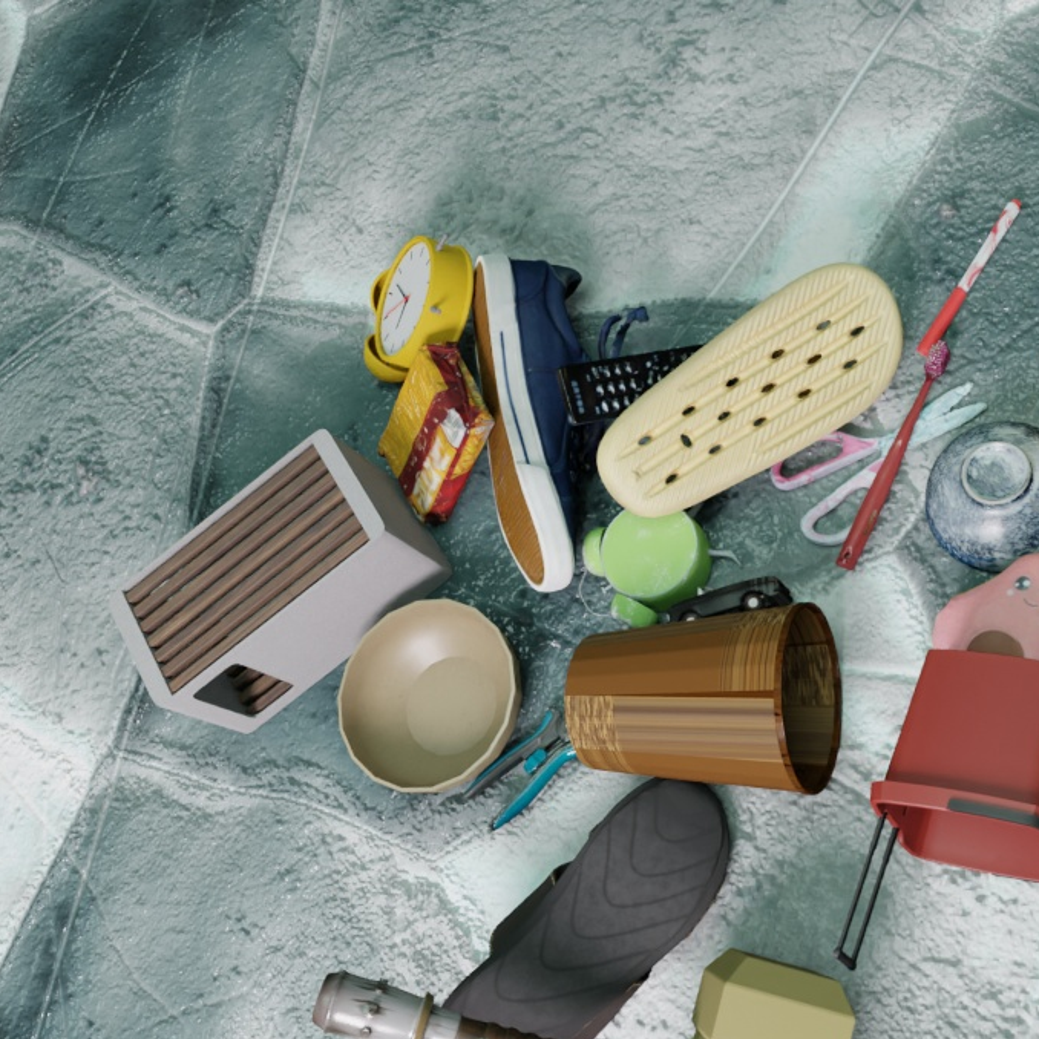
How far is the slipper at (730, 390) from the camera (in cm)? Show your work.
Edges: (611, 494), (896, 300)
Physical size parallel to the image plane: about 26.5 cm
Size in the image = sqrt((896 - 611)^2 + (494 - 300)^2) = 345 px
Focal length: about 1410 px
Depth = focal length * physical size / size in the image = 1410 * 26.5 / 345 = 108.3 cm
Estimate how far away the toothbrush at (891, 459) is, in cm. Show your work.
Edges: (945, 341), (843, 569)
Physical size parallel to the image plane: about 18.6 cm
Size in the image = sqrt((945 - 843)^2 + (569 - 341)^2) = 250 px
Depth = focal length * physical size / size in the image = 1410 * 18.6 / 250 = 104.9 cm
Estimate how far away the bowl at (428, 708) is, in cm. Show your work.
Edges: (431, 598), (431, 794)
Physical size parallel to the image plane: about 15.4 cm
Size in the image = 794 - 598 = 196 px
Depth = focal length * physical size / size in the image = 1410 * 15.4 / 196 = 110.8 cm
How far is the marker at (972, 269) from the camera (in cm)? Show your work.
Edges: (1019, 200), (922, 355)
Physical size parallel to the image plane: about 14.1 cm
Size in the image = sqrt((1019 - 922)^2 + (355 - 200)^2) = 183 px
Depth = focal length * physical size / size in the image = 1410 * 14.1 / 183 = 108.6 cm
